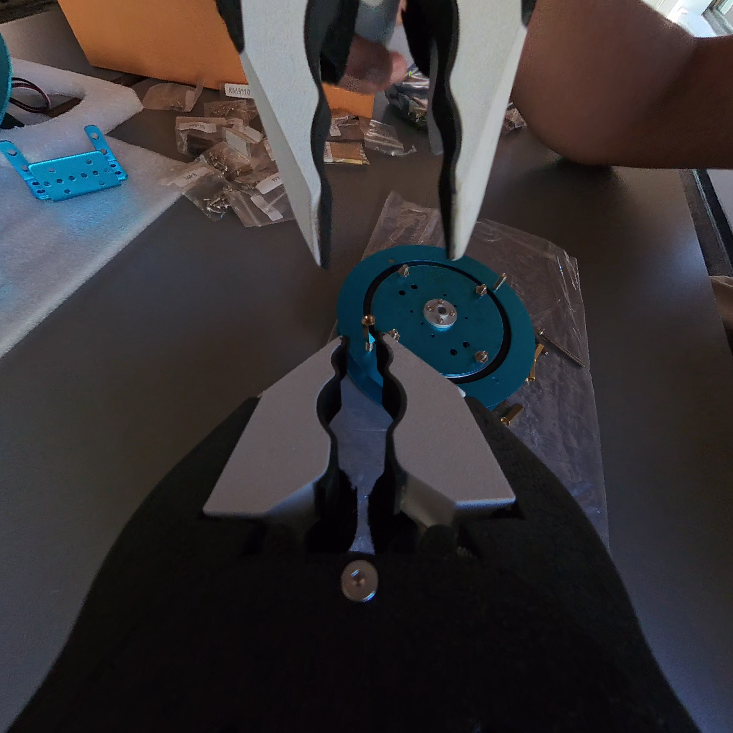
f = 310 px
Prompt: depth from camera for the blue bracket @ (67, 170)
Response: 20.1 centimeters

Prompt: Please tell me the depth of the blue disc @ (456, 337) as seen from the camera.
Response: 17.7 centimeters

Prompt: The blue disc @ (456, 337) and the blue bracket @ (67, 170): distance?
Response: 27.2 centimeters

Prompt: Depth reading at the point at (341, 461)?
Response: 16.0 centimeters

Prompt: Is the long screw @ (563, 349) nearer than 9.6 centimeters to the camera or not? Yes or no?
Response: no

